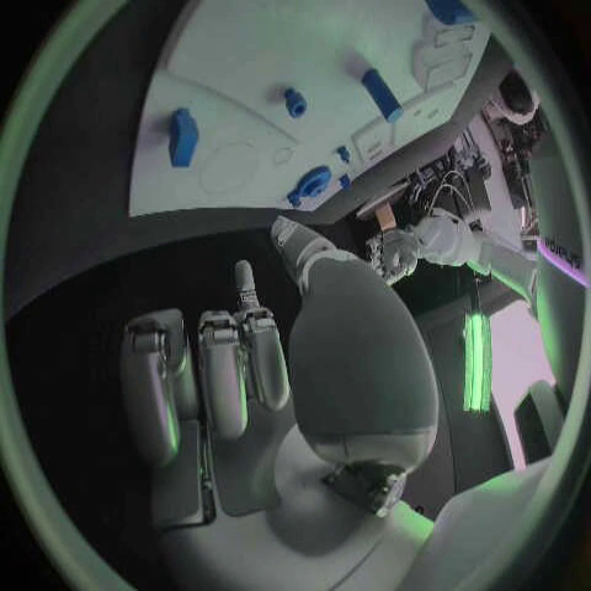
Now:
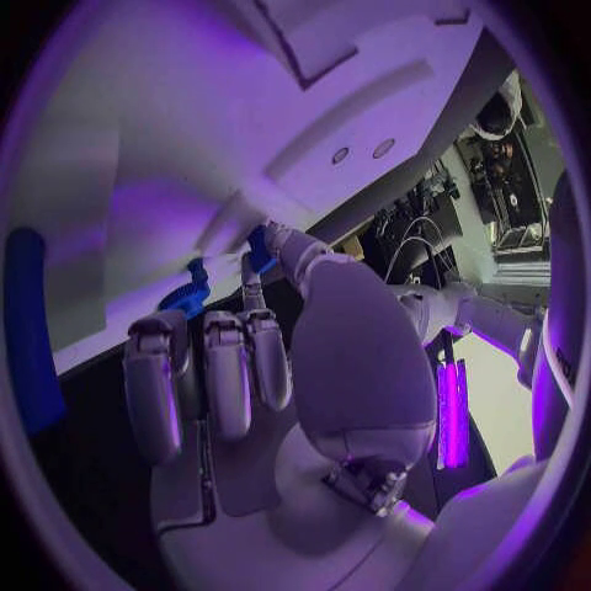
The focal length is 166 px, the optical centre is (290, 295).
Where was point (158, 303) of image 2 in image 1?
[304, 172]
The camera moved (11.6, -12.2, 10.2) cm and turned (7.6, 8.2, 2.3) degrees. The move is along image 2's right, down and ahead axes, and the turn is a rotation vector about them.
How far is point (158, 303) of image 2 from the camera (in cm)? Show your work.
Match in image 1: (304, 172)
Lens distortion: too large to triangulate
Depth by eye ~ 13.7 cm
